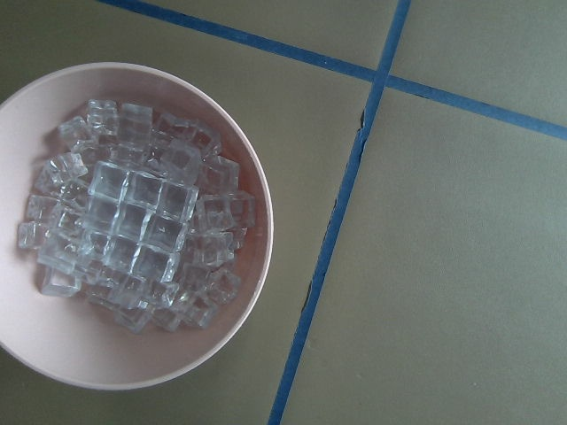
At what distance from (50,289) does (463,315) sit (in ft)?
1.06

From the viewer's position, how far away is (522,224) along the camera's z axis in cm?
33.8

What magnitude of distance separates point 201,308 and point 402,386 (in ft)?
0.60

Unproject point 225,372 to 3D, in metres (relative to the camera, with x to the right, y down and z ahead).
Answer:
(-0.050, 0.136, 0.346)

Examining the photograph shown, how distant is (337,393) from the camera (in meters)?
0.34

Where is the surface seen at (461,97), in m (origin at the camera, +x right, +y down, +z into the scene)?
(0.145, -0.093, 0.336)

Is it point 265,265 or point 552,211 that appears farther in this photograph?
point 552,211

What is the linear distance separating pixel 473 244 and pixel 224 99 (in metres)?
0.24

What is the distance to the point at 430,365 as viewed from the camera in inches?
13.48

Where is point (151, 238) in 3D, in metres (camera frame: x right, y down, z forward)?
(-0.095, 0.020, 0.293)

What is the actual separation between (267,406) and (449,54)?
330 mm

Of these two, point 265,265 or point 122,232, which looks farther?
point 122,232

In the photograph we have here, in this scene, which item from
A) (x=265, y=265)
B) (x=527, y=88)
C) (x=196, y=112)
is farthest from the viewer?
(x=527, y=88)

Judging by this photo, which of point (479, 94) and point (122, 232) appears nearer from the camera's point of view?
point (122, 232)

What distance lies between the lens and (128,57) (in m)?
0.34

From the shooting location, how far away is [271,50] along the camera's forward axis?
0.34 meters

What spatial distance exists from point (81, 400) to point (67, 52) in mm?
296

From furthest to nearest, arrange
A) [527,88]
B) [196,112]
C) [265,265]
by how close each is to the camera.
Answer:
[527,88] → [196,112] → [265,265]

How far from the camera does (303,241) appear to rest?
13.47 inches

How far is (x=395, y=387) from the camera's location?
1.126 ft

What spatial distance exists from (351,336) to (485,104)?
221 millimetres

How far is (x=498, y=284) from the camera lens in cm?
34.0

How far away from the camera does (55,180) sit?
0.30m
